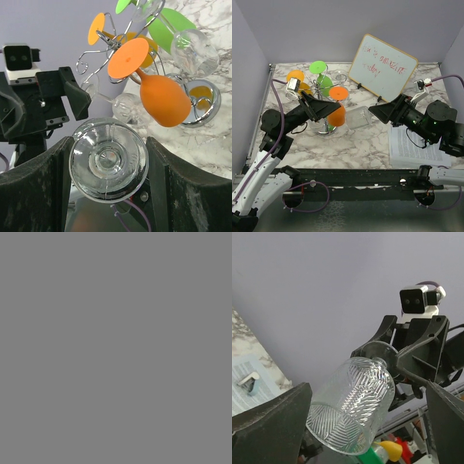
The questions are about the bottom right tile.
I'm about to grab the bowl located at x=351, y=407. How wide is it, in millimeters? Number only.

65

Compute the depth of the bowl located at x=351, y=407 in camera coordinates. Use millimeters. Number only.

182

Whats the length of the bowl located at x=351, y=407
Use millimeters. Number only.

91

